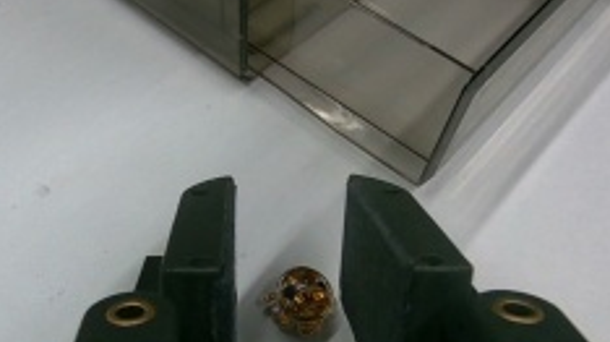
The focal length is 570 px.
Width of the small amber bead please.
Answer:
0.013 metres.
what is distance of the small amber bead to the camera
Options: 0.106 metres | 0.056 metres | 0.015 metres | 0.029 metres
Answer:
0.106 metres
